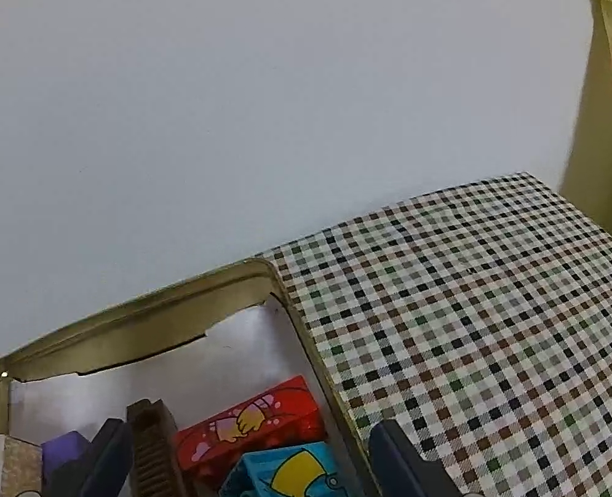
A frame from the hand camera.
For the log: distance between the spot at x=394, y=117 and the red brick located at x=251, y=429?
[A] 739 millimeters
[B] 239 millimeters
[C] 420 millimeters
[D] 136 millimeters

[B] 239 millimeters

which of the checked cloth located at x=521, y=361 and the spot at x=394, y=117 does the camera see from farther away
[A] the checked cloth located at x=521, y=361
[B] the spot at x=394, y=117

[B] the spot at x=394, y=117

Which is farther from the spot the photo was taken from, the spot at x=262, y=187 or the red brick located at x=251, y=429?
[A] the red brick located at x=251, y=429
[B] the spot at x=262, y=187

[B] the spot at x=262, y=187

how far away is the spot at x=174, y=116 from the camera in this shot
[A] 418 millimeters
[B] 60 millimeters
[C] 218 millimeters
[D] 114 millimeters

[C] 218 millimeters

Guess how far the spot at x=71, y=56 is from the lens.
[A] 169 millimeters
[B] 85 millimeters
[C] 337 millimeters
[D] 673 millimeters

[A] 169 millimeters

